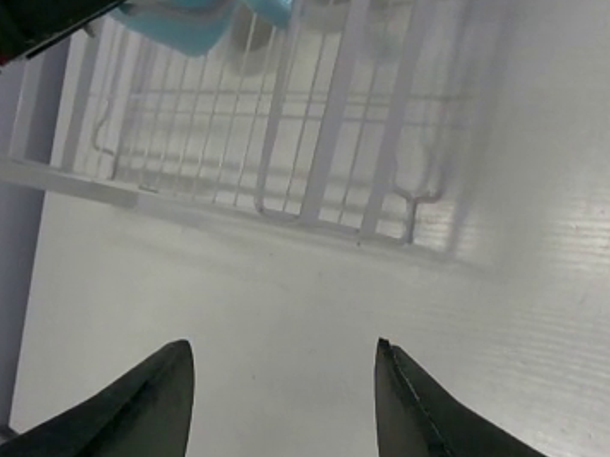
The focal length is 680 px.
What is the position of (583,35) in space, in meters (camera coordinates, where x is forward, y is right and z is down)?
(0.392, 0.160, -0.111)

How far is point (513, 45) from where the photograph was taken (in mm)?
422

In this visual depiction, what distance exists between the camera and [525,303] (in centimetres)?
38.9

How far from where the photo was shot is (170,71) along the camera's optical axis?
675mm

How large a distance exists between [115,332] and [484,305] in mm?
410

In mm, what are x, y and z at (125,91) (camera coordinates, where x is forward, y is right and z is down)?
(724, -190, -145)

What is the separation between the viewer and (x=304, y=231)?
0.519 meters

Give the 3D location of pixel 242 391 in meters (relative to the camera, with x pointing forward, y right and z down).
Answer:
(0.538, -0.051, 0.132)

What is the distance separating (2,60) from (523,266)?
0.292 meters

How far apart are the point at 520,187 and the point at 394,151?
9.8cm

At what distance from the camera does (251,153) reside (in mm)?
575

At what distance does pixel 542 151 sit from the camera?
397 mm

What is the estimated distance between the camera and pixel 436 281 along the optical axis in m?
0.432

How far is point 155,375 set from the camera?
0.387ft

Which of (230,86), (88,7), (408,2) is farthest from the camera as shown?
(230,86)

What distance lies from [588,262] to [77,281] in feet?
1.825

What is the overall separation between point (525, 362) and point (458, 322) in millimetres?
49

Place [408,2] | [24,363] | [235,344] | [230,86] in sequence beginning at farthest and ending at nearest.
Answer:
[24,363], [230,86], [235,344], [408,2]

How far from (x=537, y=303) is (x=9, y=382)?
2.311ft

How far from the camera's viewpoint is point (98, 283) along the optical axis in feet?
2.344

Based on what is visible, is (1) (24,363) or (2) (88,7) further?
(1) (24,363)

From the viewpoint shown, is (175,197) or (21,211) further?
(21,211)
